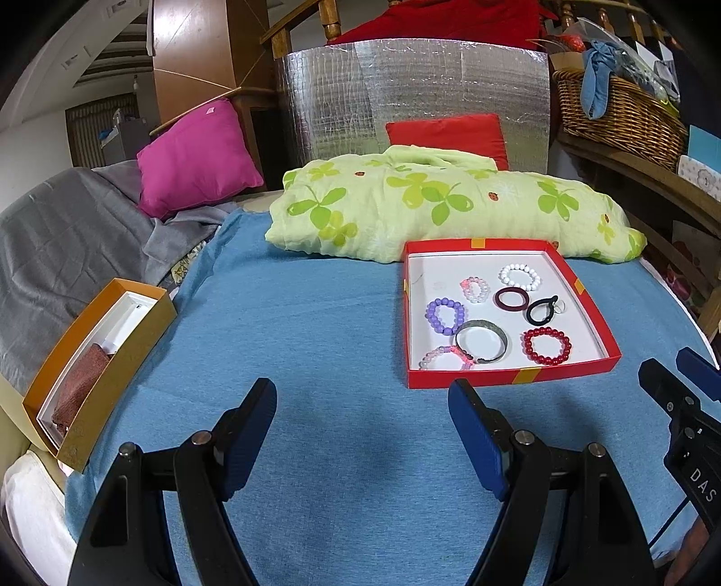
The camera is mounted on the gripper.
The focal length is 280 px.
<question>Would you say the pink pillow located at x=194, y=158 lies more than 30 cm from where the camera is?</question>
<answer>yes</answer>
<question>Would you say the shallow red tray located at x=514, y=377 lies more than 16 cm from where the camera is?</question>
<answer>yes</answer>
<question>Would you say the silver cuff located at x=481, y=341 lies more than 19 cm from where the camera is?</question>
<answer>yes</answer>
